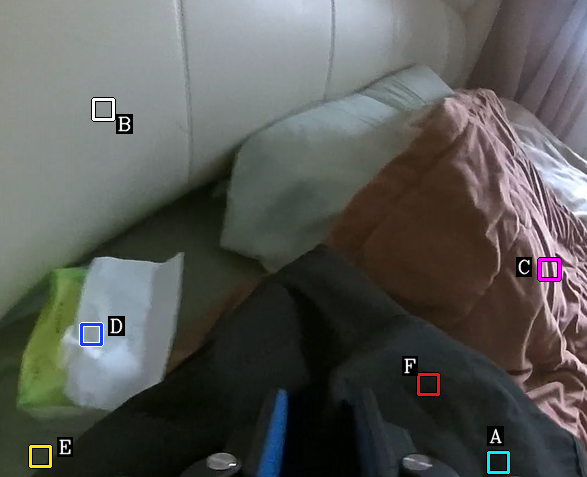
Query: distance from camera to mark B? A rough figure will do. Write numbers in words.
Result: Twenty centimetres
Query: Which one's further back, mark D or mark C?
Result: Mark C
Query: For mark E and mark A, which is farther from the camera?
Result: Mark E
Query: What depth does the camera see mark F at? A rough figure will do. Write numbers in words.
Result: Thirteen centimetres
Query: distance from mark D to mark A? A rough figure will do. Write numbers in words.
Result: Twenty-four centimetres
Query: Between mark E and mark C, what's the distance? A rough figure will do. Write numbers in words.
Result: Fifty-five centimetres
